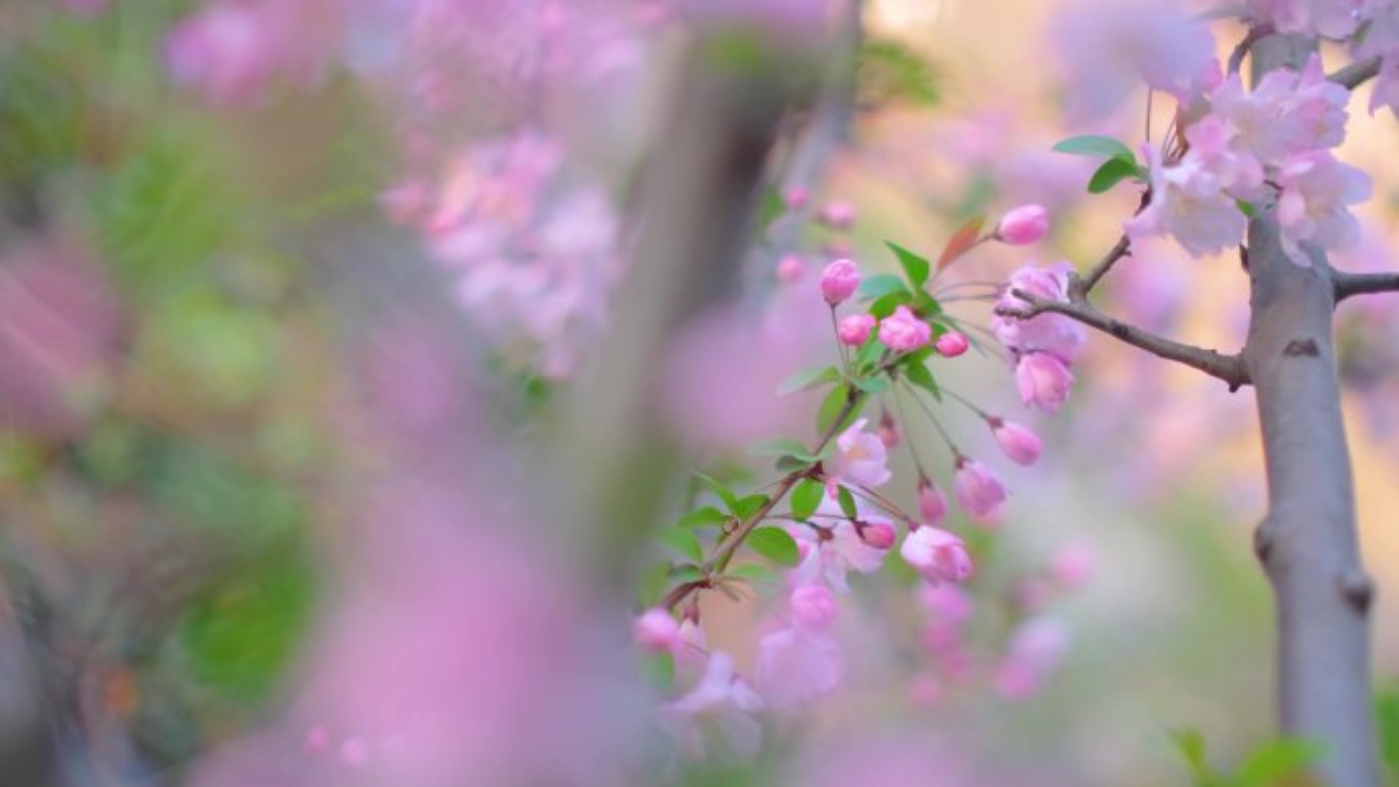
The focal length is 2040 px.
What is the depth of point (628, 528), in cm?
57.7
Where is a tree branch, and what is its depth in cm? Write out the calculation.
Position in the image: (1132, 334)
Opposite edges: (1011, 291), (1248, 379)
Size in pixels = sqrt((1248 - 1011)^2 + (379 - 291)^2) = 253 px
True size: about 6.9 cm
Distance from the camera = focal length * true size / size in pixels = 2040 * 6.9 / 253 = 55.6 cm
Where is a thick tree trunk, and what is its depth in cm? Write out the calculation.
Position in the image: (1312, 497)
Opposite edges: (1262, 43), (1342, 785)
Size in pixels = sqrt((1342 - 1262)^2 + (785 - 43)^2) = 746 px
True size: about 17.7 cm
Distance from the camera = focal length * true size / size in pixels = 2040 * 17.7 / 746 = 48.4 cm
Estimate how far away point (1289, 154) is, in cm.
58.9
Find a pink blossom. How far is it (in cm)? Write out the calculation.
Position in the image: (1189, 207)
Opposite edges: (1146, 154), (1238, 242)
Size in pixels = sqrt((1238 - 1146)^2 + (242 - 154)^2) = 127 px
True size: about 3.6 cm
Distance from the camera = focal length * true size / size in pixels = 2040 * 3.6 / 127 = 57.8 cm
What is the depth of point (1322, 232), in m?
0.575
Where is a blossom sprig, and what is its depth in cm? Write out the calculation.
Position in the image: (835, 493)
Opposite edges: (688, 743), (1011, 211)
Size in pixels = sqrt((1011 - 688)^2 + (743 - 211)^2) = 622 px
True size: about 19.9 cm
Distance from the camera = focal length * true size / size in pixels = 2040 * 19.9 / 622 = 65.3 cm
